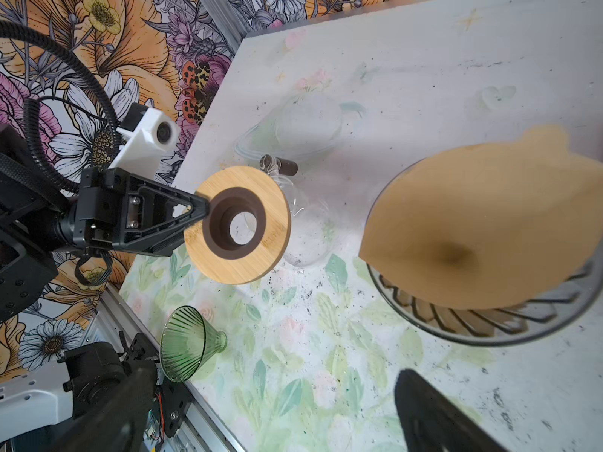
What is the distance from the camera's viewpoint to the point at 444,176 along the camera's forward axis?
0.17m

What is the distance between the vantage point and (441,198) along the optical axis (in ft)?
0.59

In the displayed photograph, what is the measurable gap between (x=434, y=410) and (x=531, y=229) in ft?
0.43

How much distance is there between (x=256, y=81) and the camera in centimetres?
60.2

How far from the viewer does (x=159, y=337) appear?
46.6 cm

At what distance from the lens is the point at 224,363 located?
15.28 inches

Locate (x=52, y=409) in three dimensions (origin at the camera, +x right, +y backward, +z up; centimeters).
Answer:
(-30.9, -27.0, -21.2)

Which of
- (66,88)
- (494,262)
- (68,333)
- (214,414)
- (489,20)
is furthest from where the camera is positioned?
(68,333)

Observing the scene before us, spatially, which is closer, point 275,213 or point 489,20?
point 275,213

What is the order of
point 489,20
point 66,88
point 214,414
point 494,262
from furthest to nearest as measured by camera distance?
point 66,88
point 489,20
point 214,414
point 494,262

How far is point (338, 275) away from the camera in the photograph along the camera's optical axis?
0.36 metres

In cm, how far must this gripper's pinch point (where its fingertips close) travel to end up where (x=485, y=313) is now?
12.7

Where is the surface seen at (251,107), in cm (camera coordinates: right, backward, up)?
(-11.8, -57.7, 25.0)

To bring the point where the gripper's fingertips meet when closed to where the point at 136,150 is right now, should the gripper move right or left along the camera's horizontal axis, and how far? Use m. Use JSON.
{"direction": "left", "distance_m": 0.153}

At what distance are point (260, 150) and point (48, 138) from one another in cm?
42.0

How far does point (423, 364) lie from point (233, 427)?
0.899 ft

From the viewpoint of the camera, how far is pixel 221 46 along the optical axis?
2.347 feet

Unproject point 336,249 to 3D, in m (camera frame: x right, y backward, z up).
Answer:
(0.048, -0.374, -0.033)

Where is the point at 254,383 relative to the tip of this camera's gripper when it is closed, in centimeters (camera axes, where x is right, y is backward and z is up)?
(-5.9, -26.6, -16.1)

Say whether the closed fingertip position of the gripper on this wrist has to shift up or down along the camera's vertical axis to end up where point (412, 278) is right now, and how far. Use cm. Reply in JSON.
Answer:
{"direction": "up", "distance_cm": 2.5}

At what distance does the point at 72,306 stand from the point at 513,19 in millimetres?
959

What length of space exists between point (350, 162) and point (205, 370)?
1.297 ft

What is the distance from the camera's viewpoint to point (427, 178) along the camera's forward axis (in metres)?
0.17

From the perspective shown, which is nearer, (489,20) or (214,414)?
(214,414)

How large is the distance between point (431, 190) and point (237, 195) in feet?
0.50

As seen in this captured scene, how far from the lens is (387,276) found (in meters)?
0.16

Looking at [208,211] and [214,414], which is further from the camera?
[214,414]
